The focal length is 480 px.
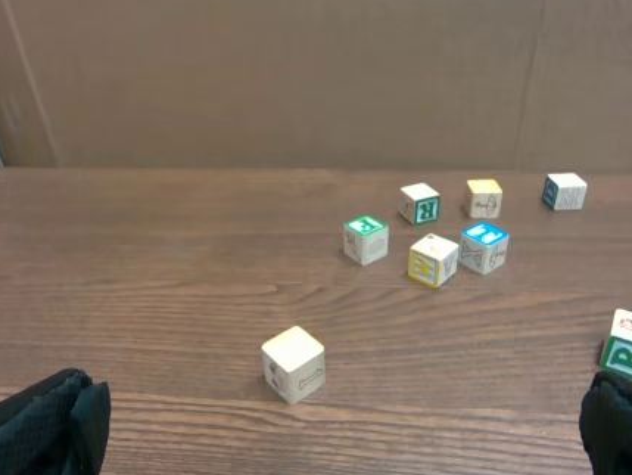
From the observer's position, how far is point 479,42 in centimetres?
53.3

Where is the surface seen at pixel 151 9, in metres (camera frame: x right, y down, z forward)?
(-0.203, -0.280, 0.584)

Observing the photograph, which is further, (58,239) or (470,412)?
(58,239)

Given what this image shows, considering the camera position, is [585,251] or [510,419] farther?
[585,251]

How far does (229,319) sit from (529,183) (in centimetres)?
39.3

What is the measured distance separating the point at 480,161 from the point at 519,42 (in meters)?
0.15

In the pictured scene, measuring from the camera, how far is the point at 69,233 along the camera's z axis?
50.4 centimetres

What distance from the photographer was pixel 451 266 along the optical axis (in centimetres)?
39.5

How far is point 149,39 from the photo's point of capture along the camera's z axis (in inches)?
23.72

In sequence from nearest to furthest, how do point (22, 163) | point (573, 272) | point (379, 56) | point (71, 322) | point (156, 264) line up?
1. point (71, 322)
2. point (573, 272)
3. point (156, 264)
4. point (379, 56)
5. point (22, 163)

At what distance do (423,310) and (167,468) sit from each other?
0.21m

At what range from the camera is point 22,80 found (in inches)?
26.60

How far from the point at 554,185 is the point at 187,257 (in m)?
0.38

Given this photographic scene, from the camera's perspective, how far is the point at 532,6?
0.51 meters

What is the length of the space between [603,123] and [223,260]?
470mm

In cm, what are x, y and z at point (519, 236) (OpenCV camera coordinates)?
(19.8, -0.1, 46.1)

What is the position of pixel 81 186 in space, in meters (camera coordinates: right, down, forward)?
(-0.297, -0.065, 0.610)

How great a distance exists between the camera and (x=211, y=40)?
587 millimetres

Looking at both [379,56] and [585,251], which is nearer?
[585,251]

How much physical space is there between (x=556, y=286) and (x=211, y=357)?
11.02 inches

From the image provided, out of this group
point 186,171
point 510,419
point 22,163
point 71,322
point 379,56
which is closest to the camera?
point 510,419

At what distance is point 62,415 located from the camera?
8.5 cm

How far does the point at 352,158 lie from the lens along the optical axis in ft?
2.07
